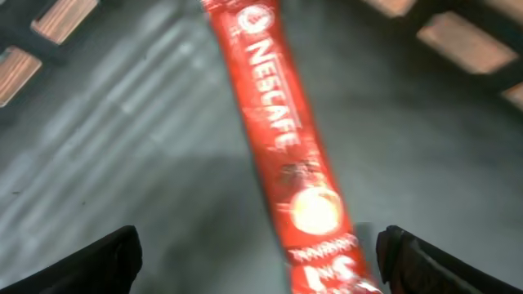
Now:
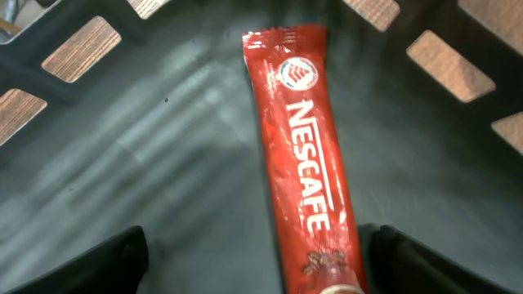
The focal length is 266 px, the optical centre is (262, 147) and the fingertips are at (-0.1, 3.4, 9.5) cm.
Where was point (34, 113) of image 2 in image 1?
[31, 72]
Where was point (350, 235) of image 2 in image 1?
[317, 147]
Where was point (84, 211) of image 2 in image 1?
[84, 159]
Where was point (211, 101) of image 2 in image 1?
[185, 53]
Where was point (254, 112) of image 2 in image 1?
[221, 57]
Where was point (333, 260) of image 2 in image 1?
[305, 168]
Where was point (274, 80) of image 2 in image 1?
[234, 27]
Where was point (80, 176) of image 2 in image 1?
[78, 130]
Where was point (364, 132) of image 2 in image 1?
[321, 60]
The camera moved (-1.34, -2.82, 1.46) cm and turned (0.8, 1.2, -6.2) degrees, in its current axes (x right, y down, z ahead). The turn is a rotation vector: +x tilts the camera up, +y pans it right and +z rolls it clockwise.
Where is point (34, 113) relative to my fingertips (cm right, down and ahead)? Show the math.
Match in image 1: (31, 72)
Lens distortion: small
With the camera's turn undone = (31, 72) rotated by (-0.8, -1.2, 6.2) degrees = (32, 50)
Disparity in y = 50 - 113 = -63 px
Pixels from centre = 50 - 147 = -97 px
Depth = (focal length · move down - pixels from centre · move ahead) / disparity = (266 · (-2.82) - (-97) · 1.46) / (-63) = (-750.12 - (-141.62)) / (-63) = -608.5 / (-63) = 9.7 cm
Right of the camera = (x - centre x) · depth / focal length = (34 - 262) · 9.7 / 266 = -8.3 cm
Down from the camera = (y - centre y) · depth / focal length = (113 - 147) · 9.7 / 266 = -1.2 cm
From the fingertips = (right, down, depth) - fingertips = (-8.3, -1.2, 9.7) - (-0.1, 3.4, 9.5) = (-8.2, -4.6, 0.2) cm
If I closed now, would that point be between the fingertips? no
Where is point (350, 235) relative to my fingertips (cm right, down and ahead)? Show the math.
Match in image 1: (317, 147)
Lens distortion: small
With the camera's turn undone = (317, 147) rotated by (-0.8, -1.2, 6.2) degrees = (311, 156)
Disparity in y = 156 - 235 = -79 px
Pixels from centre = 156 - 147 = 9 px
Depth = (focal length · move down - pixels from centre · move ahead) / disparity = (266 · (-2.82) - 9 · 1.46) / (-79) = (-750.12 - 13.14) / (-79) = -763.26 / (-79) = 9.7 cm
Right of the camera = (x - centre x) · depth / focal length = (350 - 262) · 9.7 / 266 = 3.2 cm
Down from the camera = (y - centre y) · depth / focal length = (235 - 147) · 9.7 / 266 = 3.2 cm
From the fingertips = (right, down, depth) - fingertips = (3.2, 3.2, 9.7) - (-0.1, 3.4, 9.5) = (3.3, -0.2, 0.2) cm
If I closed now, would that point be between the fingertips? maybe
